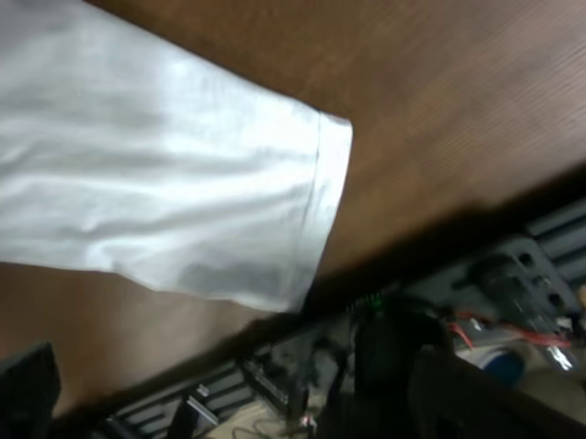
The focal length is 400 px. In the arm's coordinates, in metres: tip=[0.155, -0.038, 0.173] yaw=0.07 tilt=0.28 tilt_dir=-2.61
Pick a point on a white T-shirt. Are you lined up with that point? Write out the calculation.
White T-shirt: pixel (62, 148)
Where the gripper would land: (309, 123)
Error right in the image ≈ -0.187 m
Error up in the image ≈ -0.035 m
Image right, in the arm's axes = (cos(yaw), sin(yaw)) = (cos(0.07), sin(0.07)) = (0.998, 0.070)
Image up, in the arm's axes = (-sin(yaw), cos(yaw)) = (-0.070, 0.998)
Move = error right · image right + error up · image up = -0.187 · (0.998, 0.070) + (-0.035) · (-0.070, 0.998) = (-0.184, -0.048) m
Target = tip + move = (0.155, -0.038) + (-0.184, -0.048) = (-0.029, -0.086) m
Distance to move = √((-0.184)² + (-0.048)²) = 0.190 m
Lined up (within 0.02 m)? 0.190 ≥ 0.02, so no
